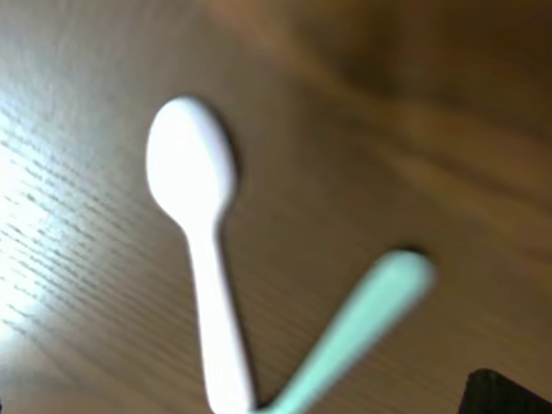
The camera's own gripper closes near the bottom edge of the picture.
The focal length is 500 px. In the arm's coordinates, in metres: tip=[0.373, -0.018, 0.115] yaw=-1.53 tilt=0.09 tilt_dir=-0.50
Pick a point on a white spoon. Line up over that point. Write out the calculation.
White spoon: pixel (189, 155)
Going straight down, the gripper lands at: (212, 203)
Gap right in the image ≈ -0.009 m
Gap up in the image ≈ 0.020 m
Image right, in the arm's axes = (cos(yaw), sin(yaw)) = (cos(-1.53), sin(-1.53)) = (0.041, -0.999)
Image up, in the arm's axes = (-sin(yaw), cos(yaw)) = (0.999, 0.041)
Move = gap right * image right + gap up * image up = -0.009 * (0.041, -0.999) + 0.020 * (0.999, 0.041) = (0.020, 0.010) m
New position = tip + move = (0.373, -0.018) + (0.020, 0.010) = (0.393, -0.008) m
Distance to move = sqrt(0.020^2 + 0.010^2) = 0.022 m
Already lined up (within 0.02 m)? 0.022 >= 0.02, so no
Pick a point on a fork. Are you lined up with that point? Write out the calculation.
Fork: pixel (397, 281)
Going straight down, the gripper lands at: (212, 203)
Gap right in the image ≈ 0.085 m
Gap up in the image ≈ -0.037 m
Image right, in the arm's axes = (cos(yaw), sin(yaw)) = (cos(-1.53), sin(-1.53)) = (0.041, -0.999)
Image up, in the arm's axes = (-sin(yaw), cos(yaw)) = (0.999, 0.041)
Move = gap right * image right + gap up * image up = 0.085 * (0.041, -0.999) + (-0.037) * (0.999, 0.041) = (-0.033, -0.086) m
New position = tip + move = (0.373, -0.018) + (-0.033, -0.086) = (0.340, -0.104) m
Distance to move = sqrt((-0.033)^2 + (-0.086)^2) = 0.092 m
Lined up (within 0.02 m)? 0.092 >= 0.02, so no
